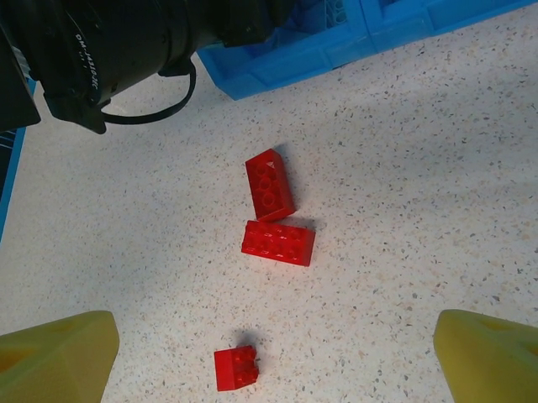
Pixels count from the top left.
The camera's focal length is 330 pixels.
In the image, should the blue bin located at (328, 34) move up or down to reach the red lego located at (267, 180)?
down
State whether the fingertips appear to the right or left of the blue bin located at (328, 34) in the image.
left
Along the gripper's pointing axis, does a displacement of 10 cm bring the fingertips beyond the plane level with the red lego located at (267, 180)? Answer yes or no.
No
